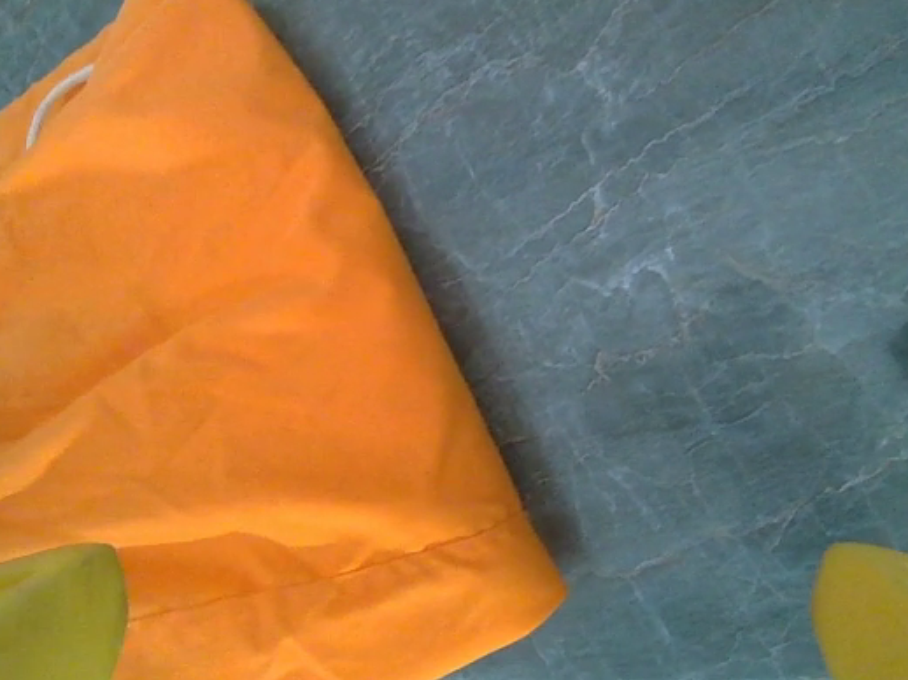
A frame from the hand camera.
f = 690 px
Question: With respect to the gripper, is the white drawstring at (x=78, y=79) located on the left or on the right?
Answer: left

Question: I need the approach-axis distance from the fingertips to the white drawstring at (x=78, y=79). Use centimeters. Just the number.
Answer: 24.0

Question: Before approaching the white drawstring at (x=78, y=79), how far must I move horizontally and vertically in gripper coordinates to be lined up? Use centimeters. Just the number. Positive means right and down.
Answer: -16.9, -3.8

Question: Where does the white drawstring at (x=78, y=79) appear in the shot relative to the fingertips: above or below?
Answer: above

